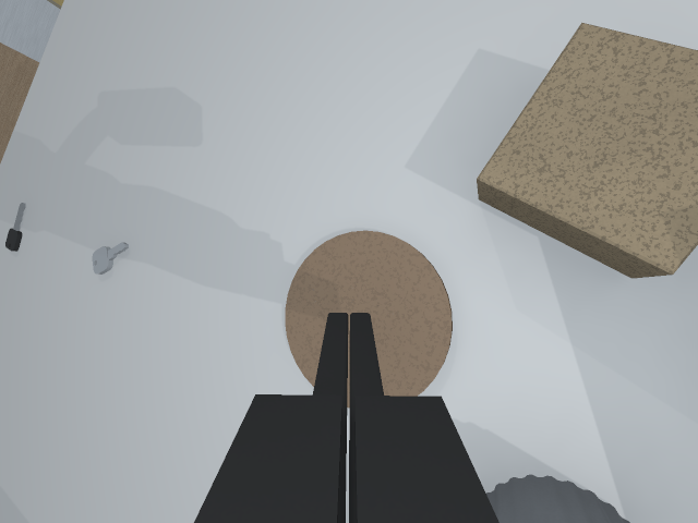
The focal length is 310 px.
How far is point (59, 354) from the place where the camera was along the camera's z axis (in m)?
0.263

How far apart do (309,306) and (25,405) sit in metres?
0.306

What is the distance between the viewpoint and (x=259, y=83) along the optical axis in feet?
0.653

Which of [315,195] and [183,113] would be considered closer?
[315,195]

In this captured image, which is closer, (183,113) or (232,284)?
(232,284)

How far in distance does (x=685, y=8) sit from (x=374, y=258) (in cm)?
15.0

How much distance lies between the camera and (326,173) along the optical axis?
17.3 centimetres

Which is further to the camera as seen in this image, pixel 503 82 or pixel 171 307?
pixel 171 307

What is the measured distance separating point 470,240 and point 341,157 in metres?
0.080

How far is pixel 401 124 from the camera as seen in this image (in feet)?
0.517

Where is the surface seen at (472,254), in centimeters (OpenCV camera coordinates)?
(5.5, -0.3, 13.9)

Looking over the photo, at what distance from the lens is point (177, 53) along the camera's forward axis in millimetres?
235

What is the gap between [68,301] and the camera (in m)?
0.264

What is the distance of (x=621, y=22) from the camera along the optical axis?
0.407 feet

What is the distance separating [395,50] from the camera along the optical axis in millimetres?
163

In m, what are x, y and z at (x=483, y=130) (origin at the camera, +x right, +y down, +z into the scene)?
(0.061, -0.059, 0.141)

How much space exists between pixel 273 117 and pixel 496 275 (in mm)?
156

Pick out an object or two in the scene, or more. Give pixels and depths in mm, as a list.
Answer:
- key [106,257]: 242 mm
- coaster [377,290]: 151 mm
- box [608,153]: 97 mm
